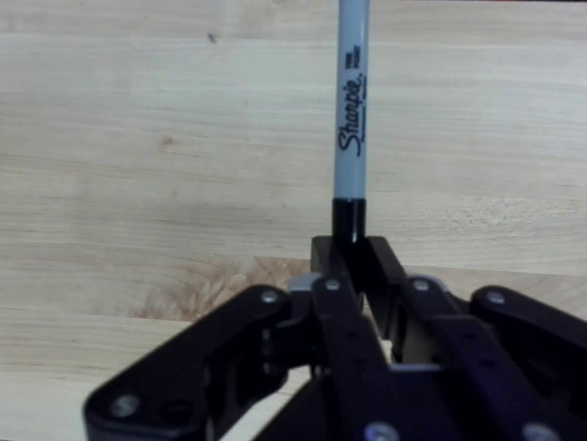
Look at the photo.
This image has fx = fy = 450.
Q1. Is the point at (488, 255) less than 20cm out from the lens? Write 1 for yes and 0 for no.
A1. 0

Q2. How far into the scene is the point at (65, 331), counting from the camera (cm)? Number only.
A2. 27.3

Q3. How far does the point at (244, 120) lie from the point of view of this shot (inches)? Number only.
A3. 10.4

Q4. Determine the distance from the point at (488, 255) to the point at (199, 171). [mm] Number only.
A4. 174

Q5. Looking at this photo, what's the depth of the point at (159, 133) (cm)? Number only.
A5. 26.6

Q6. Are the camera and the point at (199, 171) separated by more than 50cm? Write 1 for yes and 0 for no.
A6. 0

